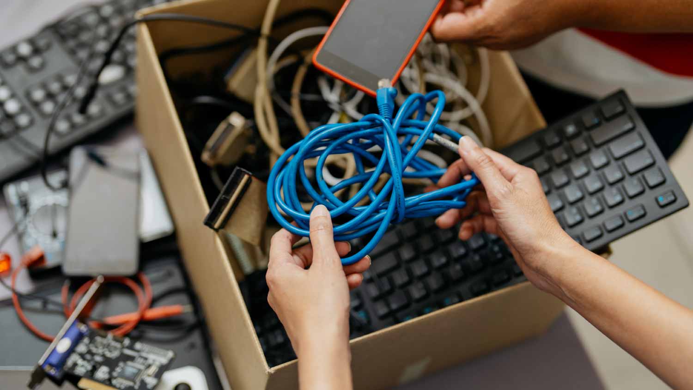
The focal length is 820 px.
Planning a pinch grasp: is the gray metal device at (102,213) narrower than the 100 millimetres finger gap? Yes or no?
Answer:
yes
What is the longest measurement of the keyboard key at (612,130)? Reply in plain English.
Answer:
around 42 millimetres
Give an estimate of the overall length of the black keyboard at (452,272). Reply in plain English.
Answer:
408 millimetres or so.
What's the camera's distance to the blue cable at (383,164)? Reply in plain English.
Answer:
Depth: 677 millimetres.
